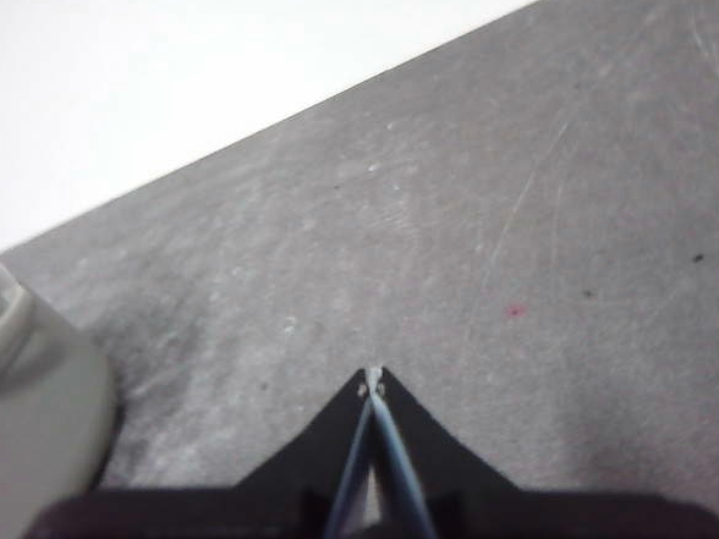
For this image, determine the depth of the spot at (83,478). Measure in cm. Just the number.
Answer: 31.9
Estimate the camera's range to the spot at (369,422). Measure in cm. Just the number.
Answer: 11.1
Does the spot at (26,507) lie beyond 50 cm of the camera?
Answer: no
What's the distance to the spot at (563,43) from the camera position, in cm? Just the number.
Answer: 52.7
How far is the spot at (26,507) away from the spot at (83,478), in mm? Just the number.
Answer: 38
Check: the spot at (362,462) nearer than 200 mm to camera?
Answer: yes
